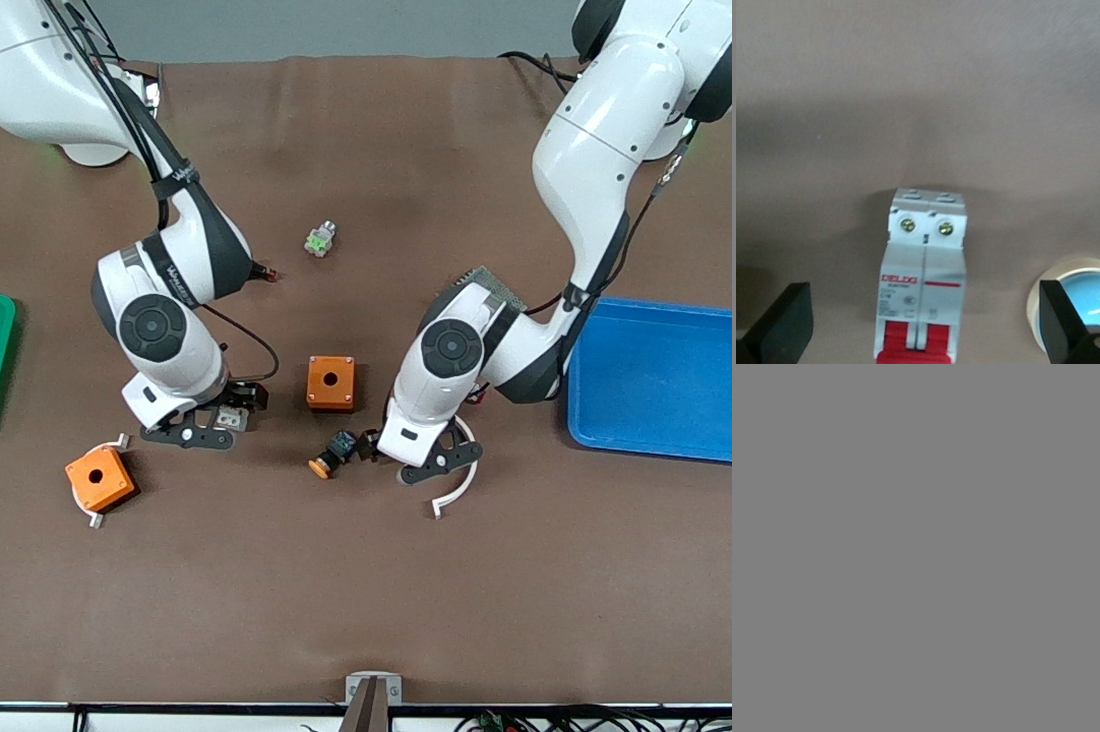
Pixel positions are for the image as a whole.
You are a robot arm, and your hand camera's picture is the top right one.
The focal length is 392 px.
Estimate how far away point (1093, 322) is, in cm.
20.0
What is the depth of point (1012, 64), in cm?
21.0
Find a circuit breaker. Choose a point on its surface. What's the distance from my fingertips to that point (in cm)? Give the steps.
Where the fingertips would meet: pixel (925, 289), depth ≈ 16.4 cm
Circuit breaker: pixel (922, 292), depth ≈ 16.3 cm
Ahead = object depth − fingertip depth = 16.3 − 16.4 = -0.1 cm
Right of the fingertips ≈ -0.1 cm
Down from the fingertips ≈ 0.2 cm
Total distance = √(ahead² + right² + down²) = √((-0.1)² + (-0.1)² + 0.2²) = 0.2 cm
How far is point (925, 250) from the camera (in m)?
0.178
